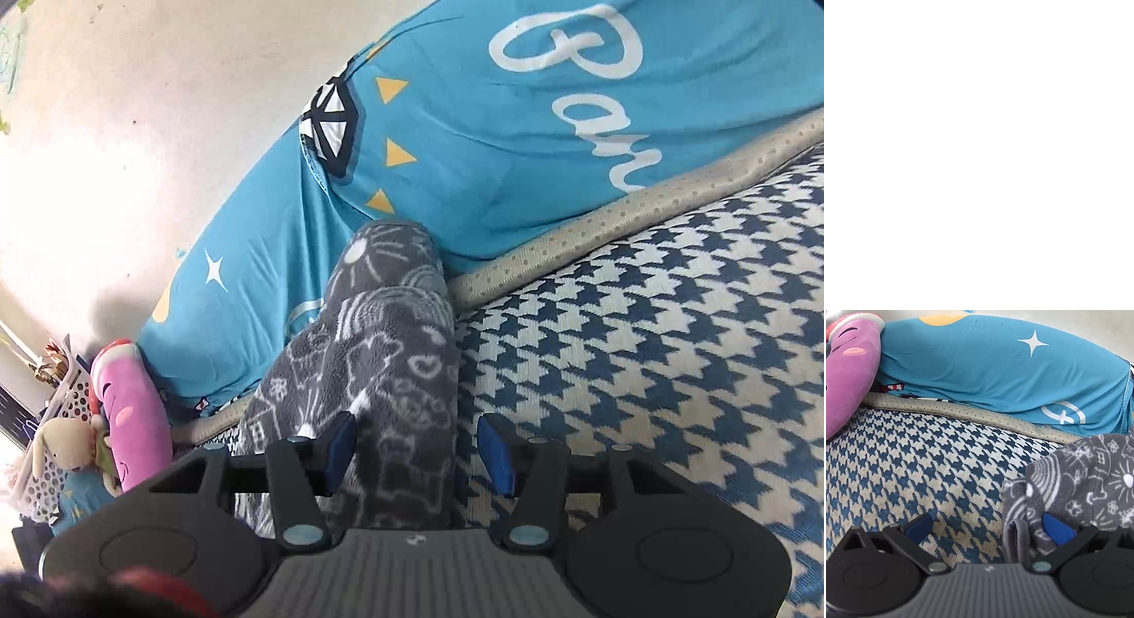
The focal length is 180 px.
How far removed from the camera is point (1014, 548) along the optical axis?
0.125m

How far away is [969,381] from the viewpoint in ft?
0.918

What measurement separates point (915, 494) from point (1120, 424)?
1.083 ft

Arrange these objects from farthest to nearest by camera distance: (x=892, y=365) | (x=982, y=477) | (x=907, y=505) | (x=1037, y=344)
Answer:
(x=892, y=365) > (x=1037, y=344) > (x=982, y=477) > (x=907, y=505)

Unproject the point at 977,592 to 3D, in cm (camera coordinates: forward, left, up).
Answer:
(4.5, 0.2, -4.1)

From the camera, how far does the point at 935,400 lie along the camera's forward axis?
293mm

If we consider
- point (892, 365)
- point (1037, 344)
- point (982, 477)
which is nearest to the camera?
point (982, 477)

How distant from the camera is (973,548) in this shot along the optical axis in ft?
0.469

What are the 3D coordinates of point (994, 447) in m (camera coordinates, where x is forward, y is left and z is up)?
(0.230, -0.019, 0.021)

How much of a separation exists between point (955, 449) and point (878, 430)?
13.3 centimetres

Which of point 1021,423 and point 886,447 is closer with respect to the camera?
point 886,447

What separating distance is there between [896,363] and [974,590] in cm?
39.0

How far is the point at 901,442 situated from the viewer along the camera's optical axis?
0.735 ft

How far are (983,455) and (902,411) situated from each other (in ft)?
0.579

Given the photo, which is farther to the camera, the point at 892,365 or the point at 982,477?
the point at 892,365

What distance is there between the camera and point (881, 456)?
206 mm

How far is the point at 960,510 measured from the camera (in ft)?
0.546

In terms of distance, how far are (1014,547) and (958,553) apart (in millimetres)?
49

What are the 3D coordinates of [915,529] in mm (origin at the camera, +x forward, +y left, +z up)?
(105, 43, -43)

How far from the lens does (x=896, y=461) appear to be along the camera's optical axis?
20.3 centimetres

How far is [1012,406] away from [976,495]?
0.546ft

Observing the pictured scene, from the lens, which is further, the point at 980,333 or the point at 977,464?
the point at 980,333

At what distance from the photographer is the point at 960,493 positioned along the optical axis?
0.586 feet
